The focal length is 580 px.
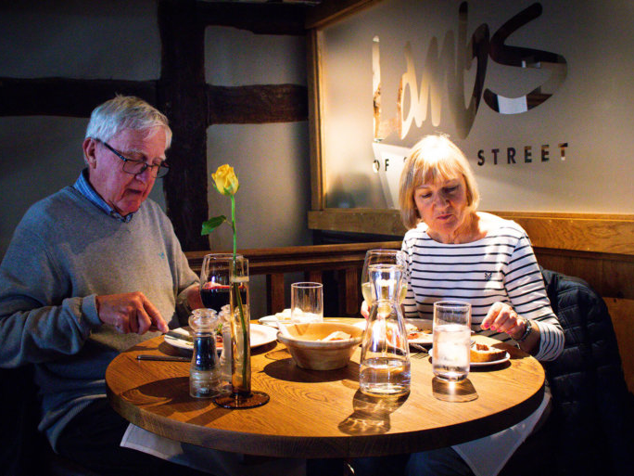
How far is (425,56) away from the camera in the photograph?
3203 millimetres

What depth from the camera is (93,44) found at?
3.86 metres

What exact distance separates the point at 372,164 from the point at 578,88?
5.48 ft

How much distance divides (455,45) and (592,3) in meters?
0.82

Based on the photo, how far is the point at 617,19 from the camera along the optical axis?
6.99ft

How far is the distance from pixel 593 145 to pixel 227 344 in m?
1.76

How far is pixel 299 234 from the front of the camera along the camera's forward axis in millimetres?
4454

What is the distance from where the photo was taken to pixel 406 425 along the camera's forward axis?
0.99 metres

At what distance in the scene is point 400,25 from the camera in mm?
3423

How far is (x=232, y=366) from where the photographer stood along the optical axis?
1.14m

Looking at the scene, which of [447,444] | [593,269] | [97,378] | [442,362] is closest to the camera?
[447,444]

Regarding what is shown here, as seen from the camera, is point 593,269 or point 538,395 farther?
point 593,269

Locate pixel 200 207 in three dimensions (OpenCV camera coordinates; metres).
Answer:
(-0.81, -0.21, 4.01)

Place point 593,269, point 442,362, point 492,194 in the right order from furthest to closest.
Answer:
point 492,194
point 593,269
point 442,362

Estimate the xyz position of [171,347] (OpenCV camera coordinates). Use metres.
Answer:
(-0.38, 0.29, 1.52)

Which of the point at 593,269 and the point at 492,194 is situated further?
the point at 492,194

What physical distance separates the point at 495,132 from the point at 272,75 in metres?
2.07

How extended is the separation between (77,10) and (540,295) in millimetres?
3486

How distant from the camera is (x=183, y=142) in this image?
3971 millimetres

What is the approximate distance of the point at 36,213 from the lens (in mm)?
1729

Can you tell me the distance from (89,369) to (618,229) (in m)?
1.85

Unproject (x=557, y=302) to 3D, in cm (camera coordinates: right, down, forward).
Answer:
(82, 22, 197)
